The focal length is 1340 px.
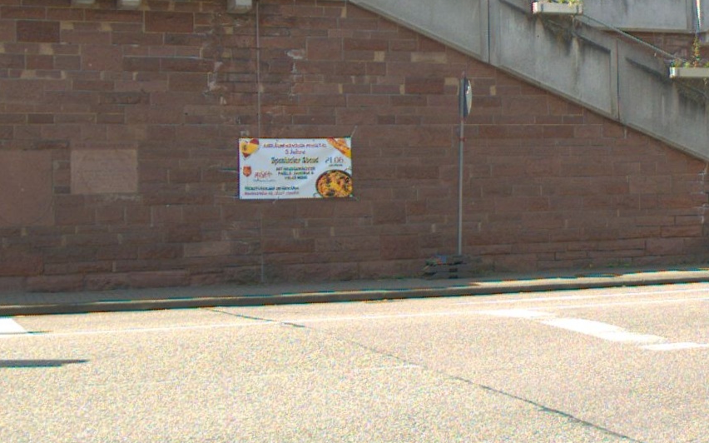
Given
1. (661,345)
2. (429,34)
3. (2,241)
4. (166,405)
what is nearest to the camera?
(166,405)

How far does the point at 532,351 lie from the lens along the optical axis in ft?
35.6

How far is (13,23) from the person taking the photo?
1924 cm

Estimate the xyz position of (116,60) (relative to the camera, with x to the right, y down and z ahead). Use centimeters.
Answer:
(-333, -218, 1960)

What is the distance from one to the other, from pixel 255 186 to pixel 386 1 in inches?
132

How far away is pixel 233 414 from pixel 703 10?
61.4 ft

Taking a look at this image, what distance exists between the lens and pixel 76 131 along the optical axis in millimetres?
19453

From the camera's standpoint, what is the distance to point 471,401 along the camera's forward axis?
8579mm

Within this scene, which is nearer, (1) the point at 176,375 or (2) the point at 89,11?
(1) the point at 176,375

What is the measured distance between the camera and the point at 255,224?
66.3 feet

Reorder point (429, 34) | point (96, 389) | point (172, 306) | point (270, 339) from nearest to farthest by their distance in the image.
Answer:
point (96, 389) < point (270, 339) < point (172, 306) < point (429, 34)

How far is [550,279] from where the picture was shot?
19809mm

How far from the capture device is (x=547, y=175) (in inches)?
848

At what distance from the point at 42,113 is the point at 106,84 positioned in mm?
943

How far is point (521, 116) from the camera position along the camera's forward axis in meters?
21.4

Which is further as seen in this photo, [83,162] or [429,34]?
[429,34]

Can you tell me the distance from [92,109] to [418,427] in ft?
41.5

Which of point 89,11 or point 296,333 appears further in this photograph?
point 89,11

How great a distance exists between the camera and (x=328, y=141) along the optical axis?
20.5 metres

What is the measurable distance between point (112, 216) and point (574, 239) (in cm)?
722

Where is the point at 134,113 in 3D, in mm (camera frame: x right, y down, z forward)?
(-3091, -1465, 19661)

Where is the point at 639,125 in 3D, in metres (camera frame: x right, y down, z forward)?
(4.70, -1.50, 21.83)

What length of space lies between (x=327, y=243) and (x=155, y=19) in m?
3.99
